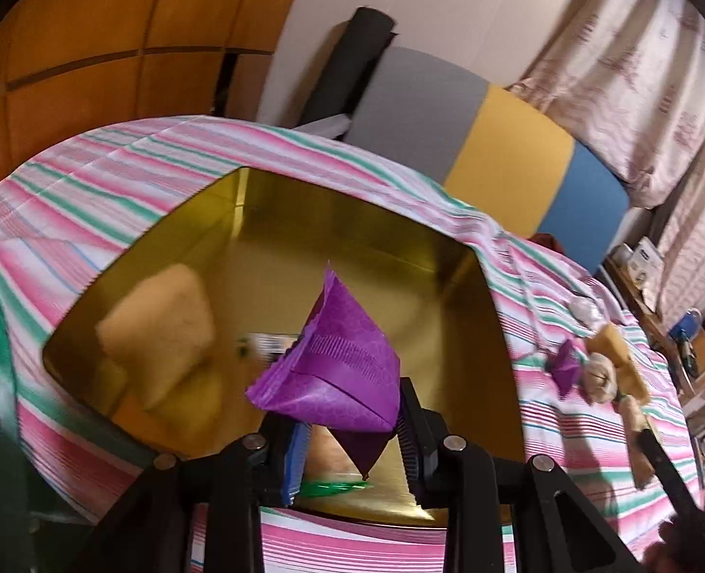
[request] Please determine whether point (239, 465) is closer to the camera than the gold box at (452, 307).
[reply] yes
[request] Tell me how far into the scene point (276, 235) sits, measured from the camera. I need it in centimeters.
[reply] The camera is 30.0 cm from point (276, 235).
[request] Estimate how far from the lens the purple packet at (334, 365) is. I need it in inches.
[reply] It's 3.5 in away.
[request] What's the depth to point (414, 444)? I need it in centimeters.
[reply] Its depth is about 7.6 cm.
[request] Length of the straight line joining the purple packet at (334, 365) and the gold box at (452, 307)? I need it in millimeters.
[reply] Around 246 mm.
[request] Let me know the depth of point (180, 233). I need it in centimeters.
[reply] Close to 21.9 cm.
